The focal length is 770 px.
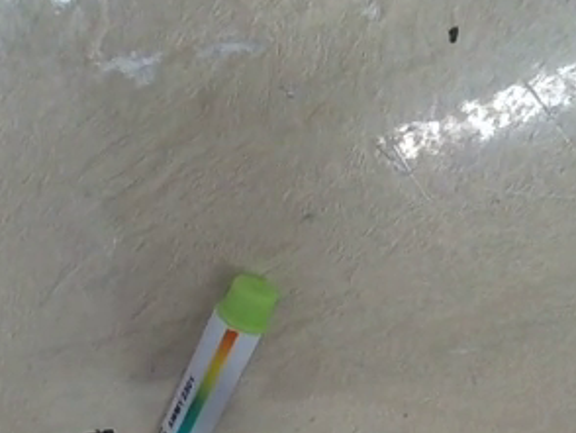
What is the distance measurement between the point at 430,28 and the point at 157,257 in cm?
6.5

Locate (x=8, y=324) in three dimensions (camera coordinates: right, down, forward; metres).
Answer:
(-0.059, 0.022, 0.156)

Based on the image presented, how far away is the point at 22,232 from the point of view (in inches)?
5.83

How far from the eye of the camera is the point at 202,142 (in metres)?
0.142

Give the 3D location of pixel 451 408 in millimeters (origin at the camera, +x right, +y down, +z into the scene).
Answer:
(35, 41, 164)

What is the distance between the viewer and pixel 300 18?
0.134 meters

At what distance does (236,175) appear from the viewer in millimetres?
144

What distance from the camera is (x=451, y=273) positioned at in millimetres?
152

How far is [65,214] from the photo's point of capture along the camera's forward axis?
0.481ft

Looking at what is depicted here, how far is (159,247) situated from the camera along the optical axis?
0.490 ft

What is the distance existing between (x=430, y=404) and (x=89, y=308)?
75 mm

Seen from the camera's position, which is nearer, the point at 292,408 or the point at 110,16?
the point at 110,16

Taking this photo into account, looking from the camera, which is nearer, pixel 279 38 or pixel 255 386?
pixel 279 38

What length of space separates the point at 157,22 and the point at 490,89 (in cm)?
5.8

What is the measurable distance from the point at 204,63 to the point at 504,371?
0.285 feet

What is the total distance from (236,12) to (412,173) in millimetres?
42

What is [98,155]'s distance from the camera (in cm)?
14.3

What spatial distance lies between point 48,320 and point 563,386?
109 millimetres

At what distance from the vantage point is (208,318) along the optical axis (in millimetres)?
155

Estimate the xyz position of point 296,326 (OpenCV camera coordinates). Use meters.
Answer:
(0.002, 0.023, 0.156)

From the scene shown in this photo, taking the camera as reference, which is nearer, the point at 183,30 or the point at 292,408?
the point at 183,30
